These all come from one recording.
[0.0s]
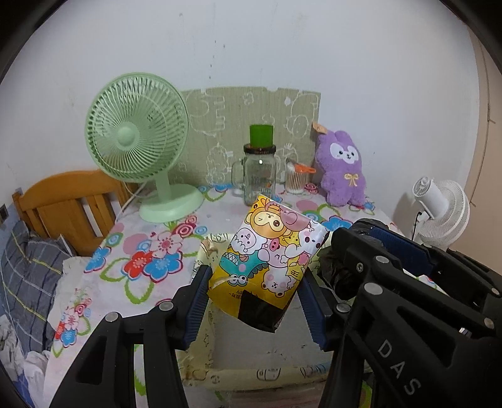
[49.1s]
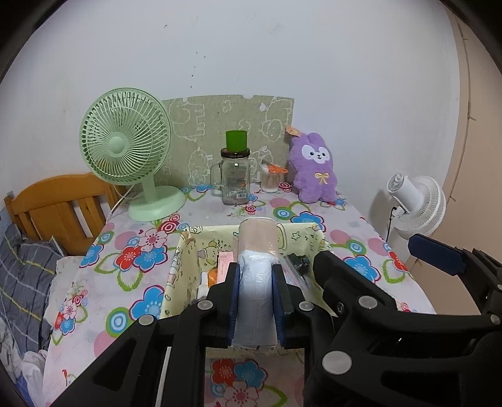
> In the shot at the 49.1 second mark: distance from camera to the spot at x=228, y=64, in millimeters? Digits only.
409
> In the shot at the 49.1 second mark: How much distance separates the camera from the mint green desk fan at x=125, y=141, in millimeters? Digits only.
284
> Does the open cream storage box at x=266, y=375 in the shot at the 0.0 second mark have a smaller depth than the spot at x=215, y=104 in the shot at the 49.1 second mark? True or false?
true
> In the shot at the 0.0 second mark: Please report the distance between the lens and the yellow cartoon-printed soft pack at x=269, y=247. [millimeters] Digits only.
108
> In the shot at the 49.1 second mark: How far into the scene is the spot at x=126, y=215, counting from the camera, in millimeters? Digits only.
454
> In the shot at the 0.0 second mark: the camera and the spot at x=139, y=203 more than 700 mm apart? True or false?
false
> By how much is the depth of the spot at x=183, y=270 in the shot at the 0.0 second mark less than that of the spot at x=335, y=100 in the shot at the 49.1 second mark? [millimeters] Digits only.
208
